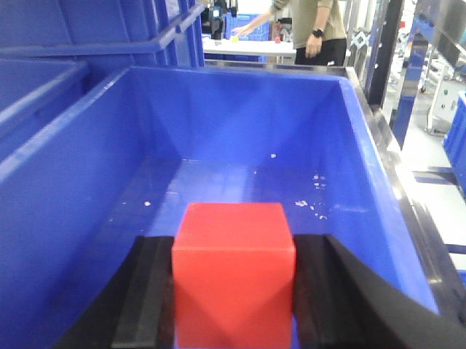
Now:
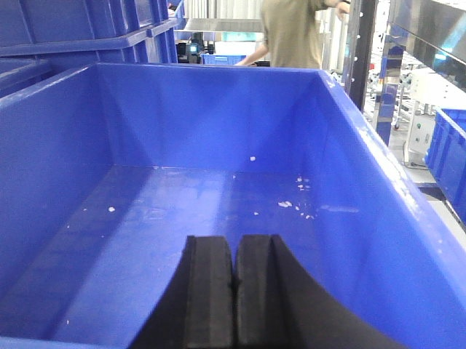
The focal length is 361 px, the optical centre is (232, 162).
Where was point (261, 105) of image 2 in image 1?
[283, 108]
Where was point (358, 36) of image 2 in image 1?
[385, 23]
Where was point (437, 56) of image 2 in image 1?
[460, 58]
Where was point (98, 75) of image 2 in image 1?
[133, 78]
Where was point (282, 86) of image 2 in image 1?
[304, 92]
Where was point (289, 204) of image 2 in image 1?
[305, 204]
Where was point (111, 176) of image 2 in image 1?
[145, 168]
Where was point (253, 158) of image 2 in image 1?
[273, 156]
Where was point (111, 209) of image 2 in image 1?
[146, 204]
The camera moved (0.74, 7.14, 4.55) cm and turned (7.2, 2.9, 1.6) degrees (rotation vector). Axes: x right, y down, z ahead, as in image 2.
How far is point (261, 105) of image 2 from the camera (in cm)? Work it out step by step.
In image 1: (283, 108)
Lens distortion: small
Without the rotation = (283, 108) rotated by (-7.2, -2.9, -1.6) degrees = (263, 153)
Parallax in y = 153 - 105 = 48 px
Pixels from centre = 153 - 162 = -9 px
Depth = (focal length * move down - pixels from centre * move ahead) / parallax = (361 * 7.14 - (-9) * 4.55) / 48 = (2577.54 - (-40.95)) / 48 = 2618.49 / 48 = 54.6 cm
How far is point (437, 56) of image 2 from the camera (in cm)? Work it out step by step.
In image 1: (460, 58)
Lens distortion: small
Without the rotation = (460, 58) rotated by (-7.2, -2.9, -1.6) degrees = (427, 102)
Parallax in y = 102 - 56 = 46 px
Pixels from centre = 102 - 162 = -60 px
Depth = (focal length * move down - pixels from centre * move ahead) / parallax = (361 * 7.14 - (-60) * 4.55) / 46 = (2577.54 - (-273)) / 46 = 2850.54 / 46 = 62.0 cm
